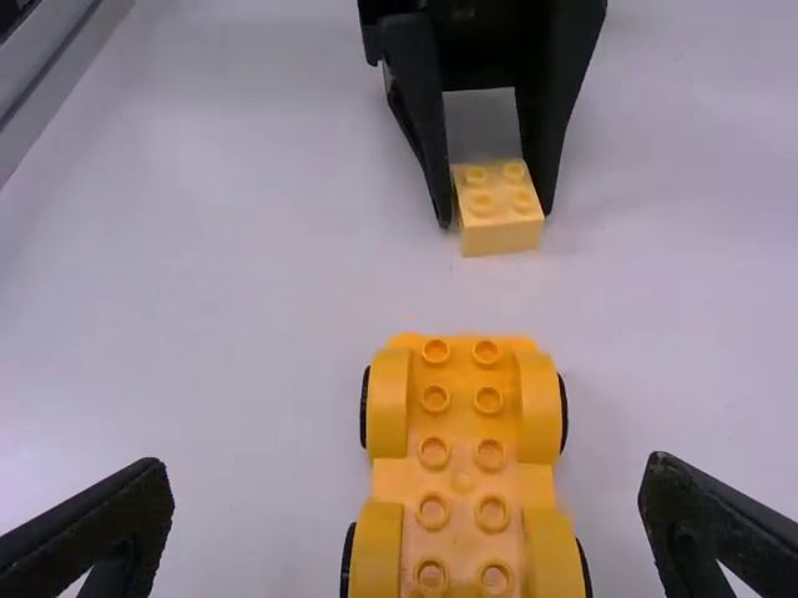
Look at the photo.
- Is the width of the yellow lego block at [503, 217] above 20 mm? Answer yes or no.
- yes
